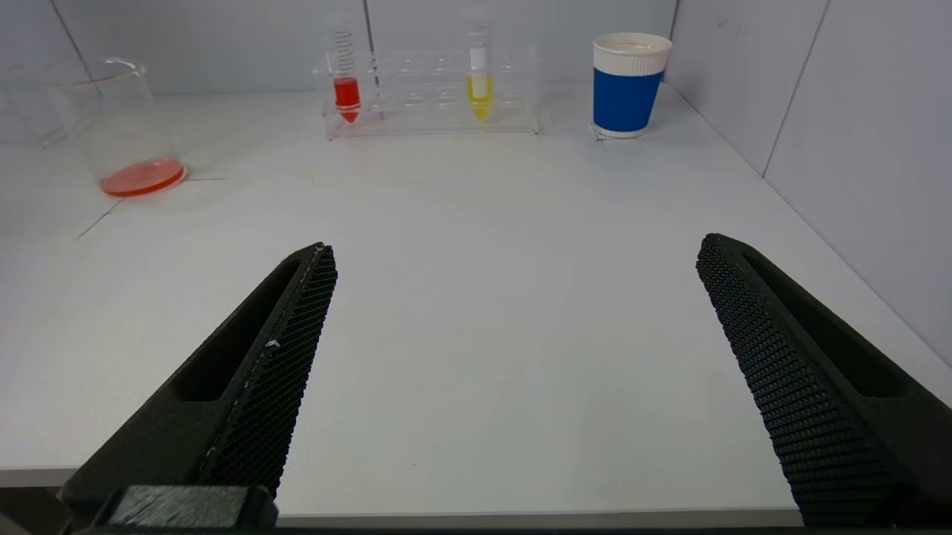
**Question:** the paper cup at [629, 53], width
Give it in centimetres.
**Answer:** 6.2 centimetres or so.

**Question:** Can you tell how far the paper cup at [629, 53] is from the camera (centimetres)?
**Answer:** It's 45.6 centimetres away.

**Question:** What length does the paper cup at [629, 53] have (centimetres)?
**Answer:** Roughly 11.0 centimetres.

